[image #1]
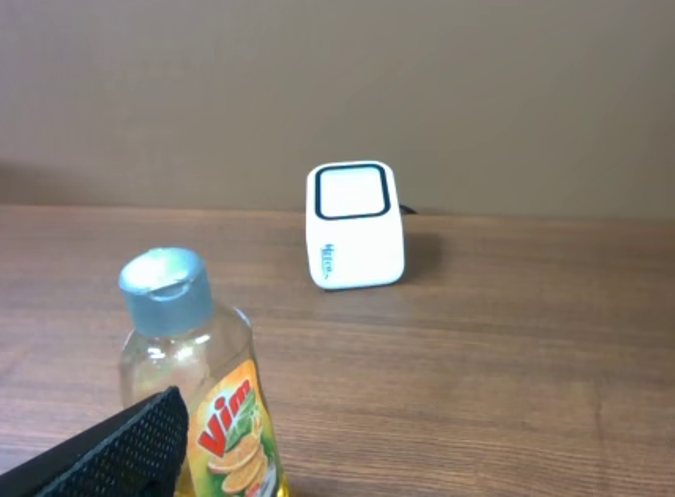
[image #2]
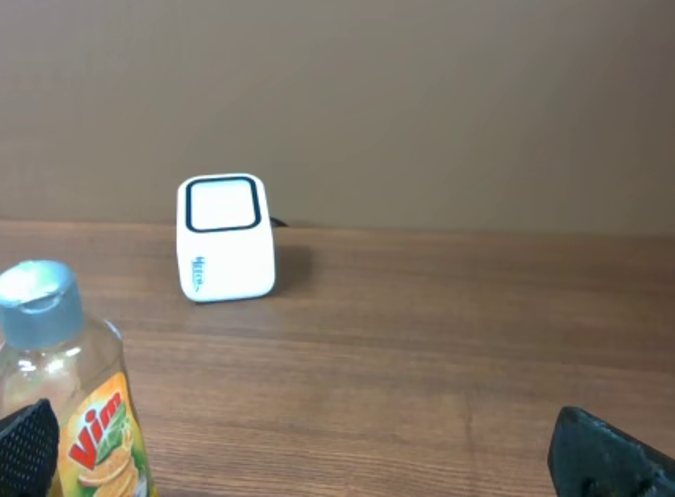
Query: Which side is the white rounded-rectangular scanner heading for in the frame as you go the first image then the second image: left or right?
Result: Left
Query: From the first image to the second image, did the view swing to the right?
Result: Yes
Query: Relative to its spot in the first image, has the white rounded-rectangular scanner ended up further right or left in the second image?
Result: Left
